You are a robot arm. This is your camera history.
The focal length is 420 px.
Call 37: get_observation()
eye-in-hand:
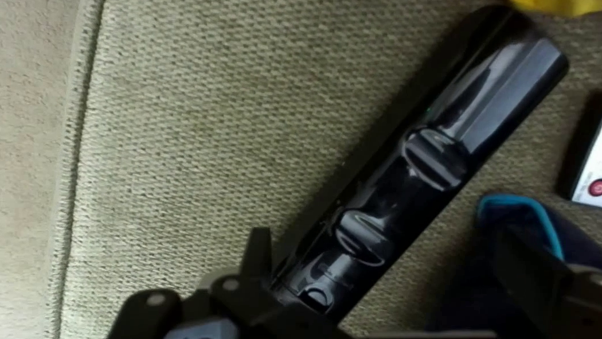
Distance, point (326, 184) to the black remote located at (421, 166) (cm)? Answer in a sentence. The 3D distance between point (326, 184) and the black remote located at (421, 166) comes to 4.5 centimeters.
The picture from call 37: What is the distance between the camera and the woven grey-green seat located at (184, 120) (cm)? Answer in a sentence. The camera is separated from the woven grey-green seat located at (184, 120) by 19.1 centimeters.
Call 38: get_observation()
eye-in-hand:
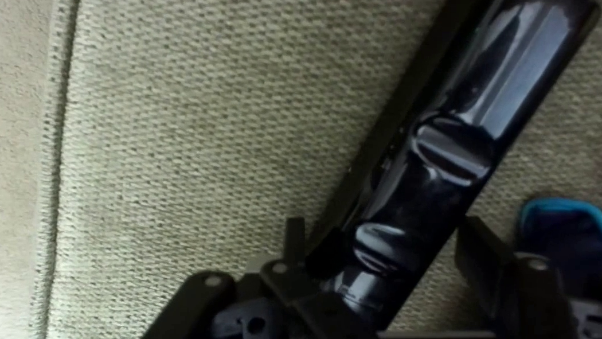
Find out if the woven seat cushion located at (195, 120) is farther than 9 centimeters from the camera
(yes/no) yes
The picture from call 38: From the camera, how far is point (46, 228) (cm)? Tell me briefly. The photo places point (46, 228) at a depth of 18.7 centimeters.
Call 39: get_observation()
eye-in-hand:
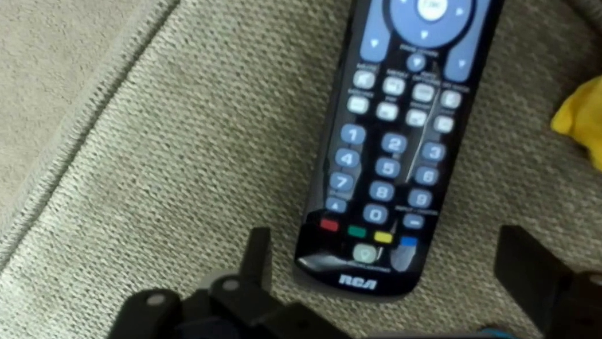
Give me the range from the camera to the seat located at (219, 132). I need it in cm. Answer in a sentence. Seen from the camera, the seat located at (219, 132) lies at a depth of 17.4 centimeters.
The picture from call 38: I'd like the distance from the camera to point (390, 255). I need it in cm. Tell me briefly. Point (390, 255) is at a depth of 15.1 centimeters.
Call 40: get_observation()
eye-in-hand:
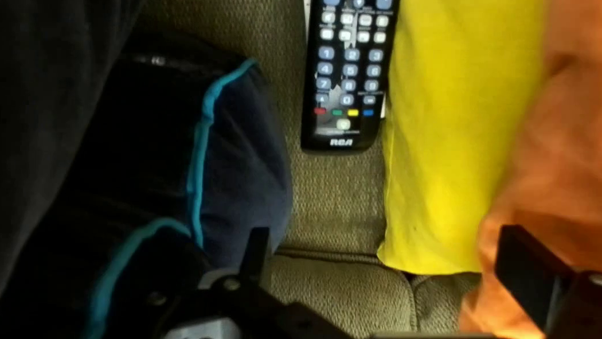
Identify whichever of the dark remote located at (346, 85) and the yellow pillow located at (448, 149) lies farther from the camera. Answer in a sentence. From the camera's viewpoint, the farther of the dark remote located at (346, 85) and the yellow pillow located at (448, 149) is the dark remote.
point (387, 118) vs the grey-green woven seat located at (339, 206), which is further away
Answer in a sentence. Of point (387, 118) and the grey-green woven seat located at (339, 206), the more distant from the viewpoint is the grey-green woven seat located at (339, 206).
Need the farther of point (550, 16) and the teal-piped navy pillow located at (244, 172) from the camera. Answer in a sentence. Between the teal-piped navy pillow located at (244, 172) and point (550, 16), the one that lies farther from the camera is the teal-piped navy pillow located at (244, 172).
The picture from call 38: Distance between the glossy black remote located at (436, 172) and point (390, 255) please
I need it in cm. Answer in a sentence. The 3D distance between the glossy black remote located at (436, 172) and point (390, 255) comes to 3.4 centimeters.
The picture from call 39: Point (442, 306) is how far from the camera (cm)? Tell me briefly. From the lens, point (442, 306) is about 18.5 centimeters away.
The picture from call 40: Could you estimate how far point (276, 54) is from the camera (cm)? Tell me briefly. Along the camera's viewing axis, point (276, 54) is 27.1 centimeters out.
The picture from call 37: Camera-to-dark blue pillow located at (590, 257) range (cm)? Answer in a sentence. The depth at the dark blue pillow located at (590, 257) is 17.9 centimeters.
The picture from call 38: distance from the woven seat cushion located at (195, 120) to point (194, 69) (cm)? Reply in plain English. Straight-line distance, the woven seat cushion located at (195, 120) to point (194, 69): 1.9 centimeters.
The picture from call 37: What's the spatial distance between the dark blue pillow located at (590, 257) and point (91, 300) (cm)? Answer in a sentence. The estimated distance from point (91, 300) to the dark blue pillow located at (590, 257) is 24.1 centimeters.
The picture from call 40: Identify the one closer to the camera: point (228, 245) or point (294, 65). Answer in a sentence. Point (228, 245) and point (294, 65) differ in depth, and the closer of them is point (228, 245).
